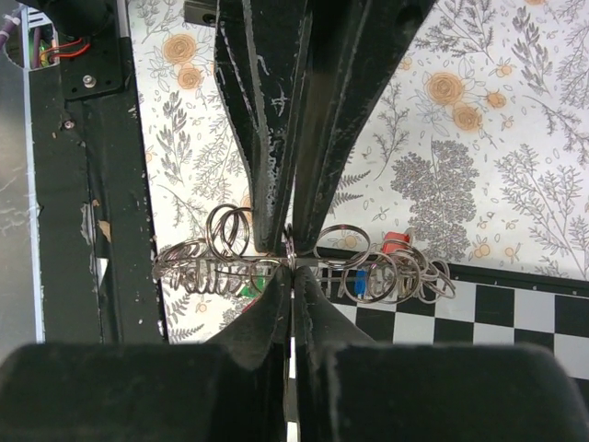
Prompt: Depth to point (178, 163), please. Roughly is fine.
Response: around 43 centimetres

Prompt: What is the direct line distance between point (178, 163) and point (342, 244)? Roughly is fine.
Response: around 20 centimetres

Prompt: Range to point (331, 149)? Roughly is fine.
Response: around 12 centimetres

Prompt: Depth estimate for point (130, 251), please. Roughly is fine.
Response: around 41 centimetres

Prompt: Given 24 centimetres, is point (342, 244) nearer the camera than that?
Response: no

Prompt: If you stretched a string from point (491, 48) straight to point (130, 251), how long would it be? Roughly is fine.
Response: around 45 centimetres

